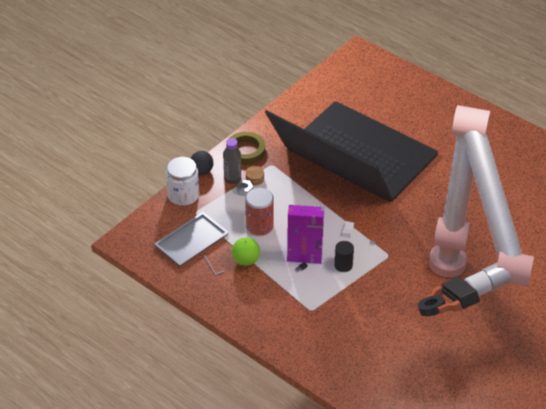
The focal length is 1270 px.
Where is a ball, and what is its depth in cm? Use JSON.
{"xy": [203, 162], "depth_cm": 343.8}
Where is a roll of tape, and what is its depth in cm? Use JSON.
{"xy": [431, 305], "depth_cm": 289.8}
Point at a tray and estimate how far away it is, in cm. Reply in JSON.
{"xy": [191, 239], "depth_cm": 331.0}
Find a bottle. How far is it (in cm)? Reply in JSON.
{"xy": [232, 162], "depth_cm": 340.1}
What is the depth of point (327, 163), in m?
3.445
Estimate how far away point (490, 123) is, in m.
3.635
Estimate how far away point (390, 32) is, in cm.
517.0
